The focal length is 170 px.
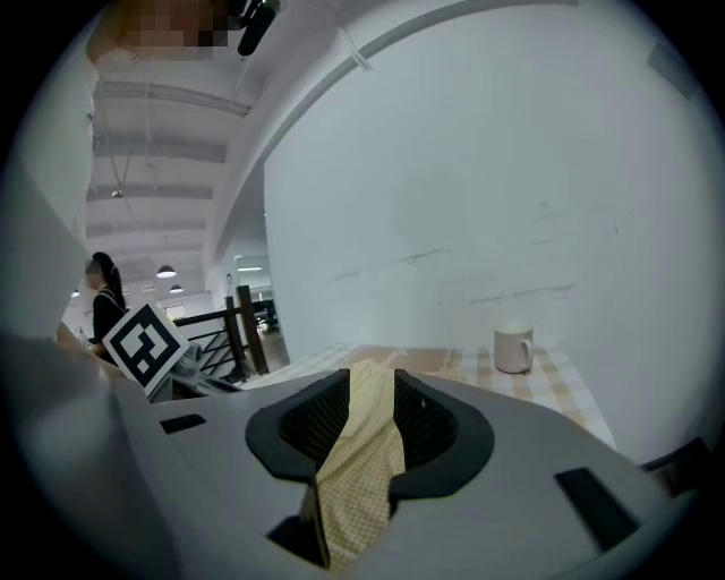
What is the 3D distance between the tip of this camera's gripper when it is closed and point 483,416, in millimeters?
77

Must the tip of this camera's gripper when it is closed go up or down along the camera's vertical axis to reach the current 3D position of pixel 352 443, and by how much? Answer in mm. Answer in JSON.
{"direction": "down", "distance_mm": 176}

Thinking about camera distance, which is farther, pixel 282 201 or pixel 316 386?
pixel 282 201

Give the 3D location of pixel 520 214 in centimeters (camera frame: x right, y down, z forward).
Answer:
(37.3, -17.8, 31.8)

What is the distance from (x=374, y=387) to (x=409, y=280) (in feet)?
1.048

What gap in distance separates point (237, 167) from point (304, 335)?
2037 mm

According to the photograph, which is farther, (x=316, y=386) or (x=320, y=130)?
(x=320, y=130)

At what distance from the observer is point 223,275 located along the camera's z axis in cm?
348.2

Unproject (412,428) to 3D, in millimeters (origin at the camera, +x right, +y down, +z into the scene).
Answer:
(25, 78, 78)

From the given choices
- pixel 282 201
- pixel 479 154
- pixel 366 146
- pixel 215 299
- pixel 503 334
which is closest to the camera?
pixel 503 334

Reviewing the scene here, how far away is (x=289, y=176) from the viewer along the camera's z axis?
2.828 ft

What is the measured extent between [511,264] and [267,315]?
5.349 metres

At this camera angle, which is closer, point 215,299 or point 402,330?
point 402,330

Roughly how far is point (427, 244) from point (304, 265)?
619mm

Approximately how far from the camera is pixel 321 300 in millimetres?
786

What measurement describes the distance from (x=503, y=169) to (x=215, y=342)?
3534mm

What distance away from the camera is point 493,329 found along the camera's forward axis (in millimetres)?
387

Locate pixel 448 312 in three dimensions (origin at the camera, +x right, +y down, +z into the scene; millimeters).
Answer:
(227, 70, 458)

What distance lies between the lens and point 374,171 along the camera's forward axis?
0.539 metres

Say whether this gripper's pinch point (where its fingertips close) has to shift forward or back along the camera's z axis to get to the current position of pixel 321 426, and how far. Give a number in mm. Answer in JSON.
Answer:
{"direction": "back", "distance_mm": 32}

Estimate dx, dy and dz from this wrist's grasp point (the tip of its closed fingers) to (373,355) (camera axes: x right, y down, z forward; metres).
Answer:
(0.025, 0.172, 0.439)

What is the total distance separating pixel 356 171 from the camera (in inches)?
22.95

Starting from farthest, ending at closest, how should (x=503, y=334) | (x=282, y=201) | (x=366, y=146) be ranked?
(x=282, y=201) > (x=366, y=146) > (x=503, y=334)

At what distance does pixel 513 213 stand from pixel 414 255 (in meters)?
0.294

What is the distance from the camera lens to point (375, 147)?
0.520 meters

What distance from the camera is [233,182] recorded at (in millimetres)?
1486

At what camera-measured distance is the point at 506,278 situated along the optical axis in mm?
358
